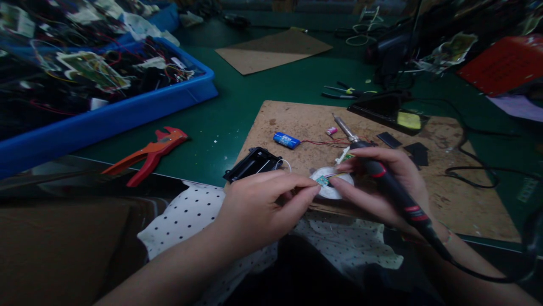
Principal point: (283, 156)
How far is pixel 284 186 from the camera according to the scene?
12.6cm

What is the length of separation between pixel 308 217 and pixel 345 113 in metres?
0.389

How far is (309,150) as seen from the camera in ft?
0.885

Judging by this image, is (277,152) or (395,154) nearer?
(395,154)

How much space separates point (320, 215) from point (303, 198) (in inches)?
11.54

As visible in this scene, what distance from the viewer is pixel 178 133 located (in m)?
0.300

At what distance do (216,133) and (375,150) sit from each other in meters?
0.323

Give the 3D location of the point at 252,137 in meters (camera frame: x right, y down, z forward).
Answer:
(-0.068, -0.054, 0.289)

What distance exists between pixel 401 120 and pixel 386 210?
0.277 m

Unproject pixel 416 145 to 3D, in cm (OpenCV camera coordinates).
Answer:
(27.4, -2.7, 27.1)

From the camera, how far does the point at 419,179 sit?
5.45 inches

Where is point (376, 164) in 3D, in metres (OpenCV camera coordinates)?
(0.105, 0.013, 0.148)

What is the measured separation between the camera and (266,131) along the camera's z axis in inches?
11.71

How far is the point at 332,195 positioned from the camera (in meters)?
0.173

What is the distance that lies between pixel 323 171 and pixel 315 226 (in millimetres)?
280

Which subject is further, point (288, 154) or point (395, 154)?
point (288, 154)

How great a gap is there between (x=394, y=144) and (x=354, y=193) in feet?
0.683

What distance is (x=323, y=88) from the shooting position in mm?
394

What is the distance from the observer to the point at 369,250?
295 mm

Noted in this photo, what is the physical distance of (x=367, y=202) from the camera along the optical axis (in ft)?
0.494
